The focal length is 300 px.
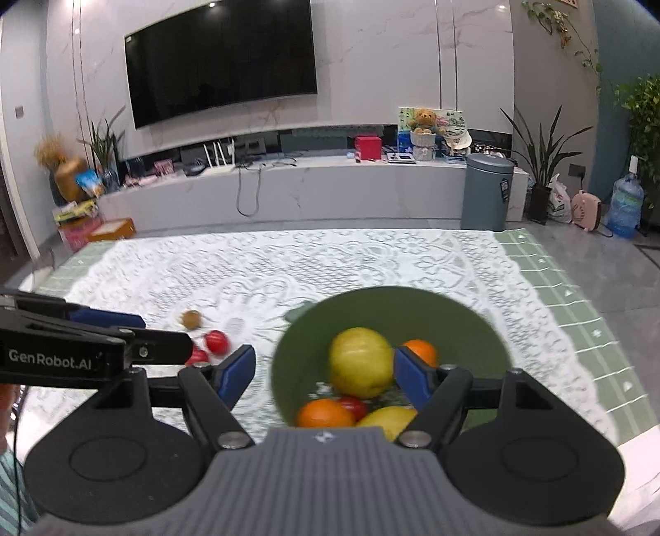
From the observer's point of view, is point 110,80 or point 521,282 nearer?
point 521,282

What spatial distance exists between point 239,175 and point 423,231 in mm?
1290

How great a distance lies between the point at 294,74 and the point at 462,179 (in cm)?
106.9

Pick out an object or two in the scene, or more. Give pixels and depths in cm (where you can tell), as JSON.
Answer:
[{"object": "yellow fruit", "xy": [388, 416], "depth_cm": 21.0}, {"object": "large yellow-green pear", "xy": [361, 360], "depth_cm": 26.4}, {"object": "orange", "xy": [420, 350]}, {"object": "red fruit", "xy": [354, 406]}]

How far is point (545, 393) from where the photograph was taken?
63 millimetres

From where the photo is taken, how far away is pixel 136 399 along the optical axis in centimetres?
6.2

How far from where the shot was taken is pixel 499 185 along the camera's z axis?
124.6 centimetres

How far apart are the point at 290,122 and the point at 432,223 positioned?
3.286 feet

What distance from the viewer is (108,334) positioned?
4.31 inches

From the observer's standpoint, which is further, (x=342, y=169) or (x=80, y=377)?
(x=342, y=169)

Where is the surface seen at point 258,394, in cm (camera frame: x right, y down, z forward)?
(-7.0, 12.3, 30.5)

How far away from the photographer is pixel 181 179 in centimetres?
166.1

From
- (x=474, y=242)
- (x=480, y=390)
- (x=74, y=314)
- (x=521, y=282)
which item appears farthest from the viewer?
(x=474, y=242)

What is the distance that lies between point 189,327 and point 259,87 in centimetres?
156.6

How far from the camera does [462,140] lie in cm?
152.4

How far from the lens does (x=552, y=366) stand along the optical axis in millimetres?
285

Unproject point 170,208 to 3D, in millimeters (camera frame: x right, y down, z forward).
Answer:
(-965, -429, 1728)

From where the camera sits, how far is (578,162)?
153.6 cm
